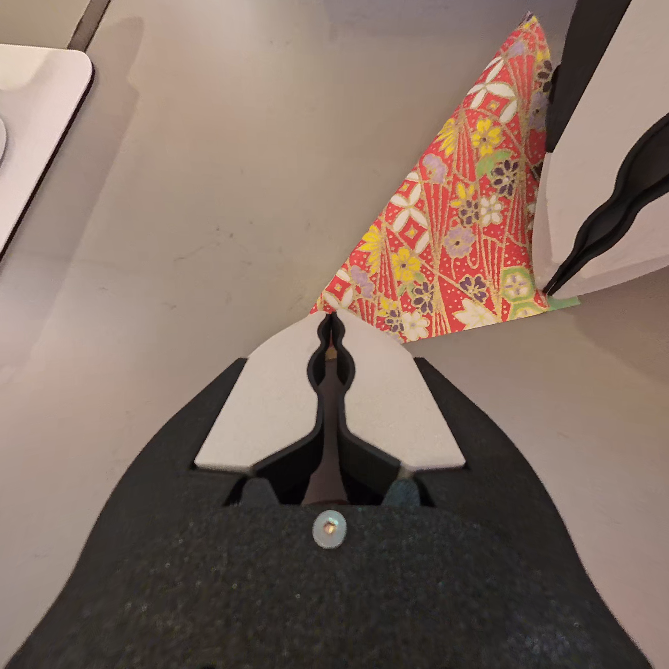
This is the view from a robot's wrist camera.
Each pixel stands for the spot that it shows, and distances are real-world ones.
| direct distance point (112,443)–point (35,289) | 0.130 m |
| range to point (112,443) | 0.163 m |
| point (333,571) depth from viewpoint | 0.044 m |
